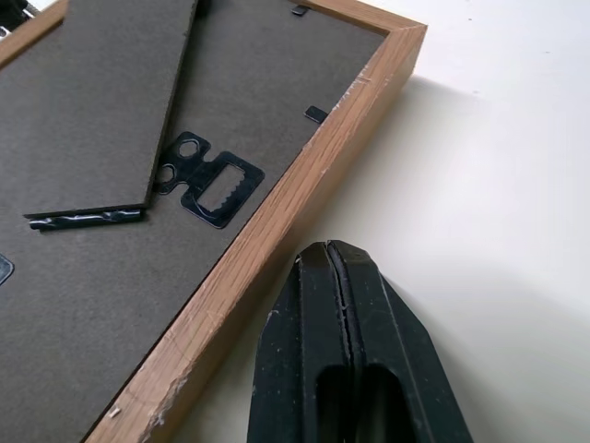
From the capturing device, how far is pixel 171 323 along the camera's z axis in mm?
81

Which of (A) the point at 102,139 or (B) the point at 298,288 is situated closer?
(B) the point at 298,288

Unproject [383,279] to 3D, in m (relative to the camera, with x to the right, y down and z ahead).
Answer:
(0.019, 0.012, 0.075)

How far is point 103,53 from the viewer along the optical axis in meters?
0.121

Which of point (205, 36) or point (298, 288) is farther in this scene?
point (205, 36)

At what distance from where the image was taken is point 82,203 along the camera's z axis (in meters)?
0.096

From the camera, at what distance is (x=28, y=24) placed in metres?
0.140

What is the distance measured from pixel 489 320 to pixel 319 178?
5.7 cm

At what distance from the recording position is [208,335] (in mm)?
74

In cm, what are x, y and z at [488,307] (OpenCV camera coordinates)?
(5.2, 2.3, 9.5)

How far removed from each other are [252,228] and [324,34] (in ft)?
0.247

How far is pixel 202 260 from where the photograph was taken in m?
0.088

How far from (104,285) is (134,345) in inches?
0.73

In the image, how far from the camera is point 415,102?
0.132 meters

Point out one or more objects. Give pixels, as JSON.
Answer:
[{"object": "black hanger clip", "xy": [211, 185]}]

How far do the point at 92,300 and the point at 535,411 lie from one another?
107 mm

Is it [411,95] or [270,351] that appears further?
[411,95]

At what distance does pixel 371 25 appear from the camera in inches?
4.75
